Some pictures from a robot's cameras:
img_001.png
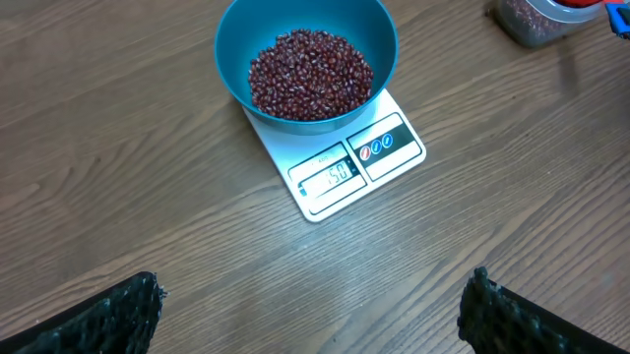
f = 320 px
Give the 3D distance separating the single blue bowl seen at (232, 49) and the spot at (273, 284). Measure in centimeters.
Close to 23.8 cm.
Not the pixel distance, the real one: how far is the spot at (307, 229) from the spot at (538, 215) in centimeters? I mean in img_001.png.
Estimated: 25.2 cm.
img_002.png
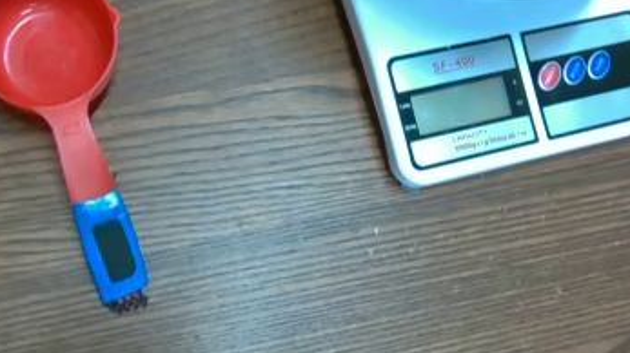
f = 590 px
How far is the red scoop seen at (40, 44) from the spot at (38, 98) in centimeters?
Roughly 2.6 cm in a straight line.
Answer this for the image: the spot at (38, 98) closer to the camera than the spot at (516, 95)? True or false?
true
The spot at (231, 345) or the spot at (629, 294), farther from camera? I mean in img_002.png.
The spot at (629, 294) is more distant.
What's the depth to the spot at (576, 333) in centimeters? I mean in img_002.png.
30.3 cm or so.
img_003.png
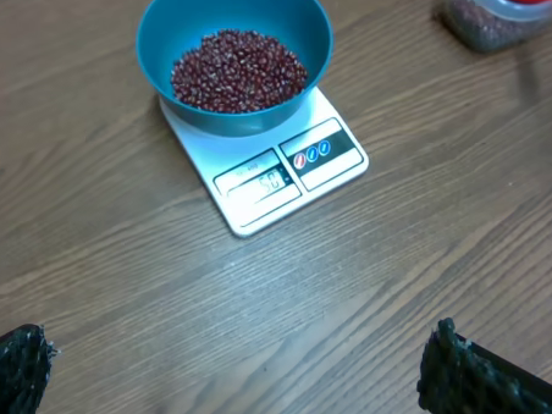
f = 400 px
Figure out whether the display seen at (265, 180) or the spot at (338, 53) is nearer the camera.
Pretty sure it's the display seen at (265, 180).
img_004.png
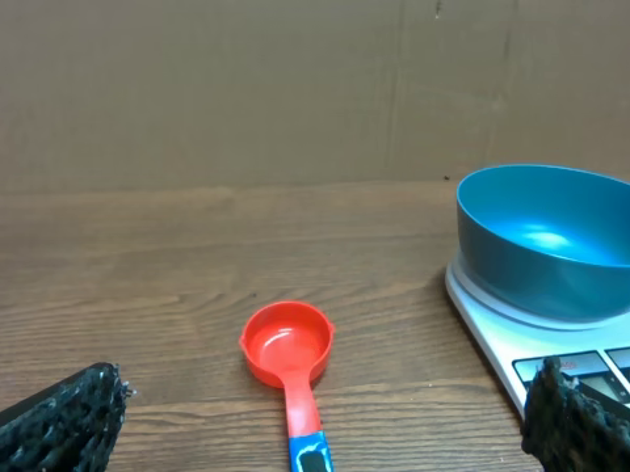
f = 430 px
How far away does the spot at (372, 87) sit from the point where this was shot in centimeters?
I'd say 55.4 cm.
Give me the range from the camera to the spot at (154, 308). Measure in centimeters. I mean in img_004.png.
Around 38.1 cm.
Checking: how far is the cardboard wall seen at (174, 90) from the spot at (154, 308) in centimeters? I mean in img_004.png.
I'd say 29.5 cm.
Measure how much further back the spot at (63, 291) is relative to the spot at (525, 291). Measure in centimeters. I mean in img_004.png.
The spot at (63, 291) is 11.0 cm farther back.
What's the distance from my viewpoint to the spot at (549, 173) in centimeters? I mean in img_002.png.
The camera is 32.3 cm from the spot at (549, 173).
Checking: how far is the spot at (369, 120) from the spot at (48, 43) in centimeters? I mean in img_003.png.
Straight line: 38.7 cm.
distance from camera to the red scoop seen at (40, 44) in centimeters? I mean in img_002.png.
26.6 cm from the camera.
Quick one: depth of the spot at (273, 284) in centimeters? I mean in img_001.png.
About 32.4 cm.
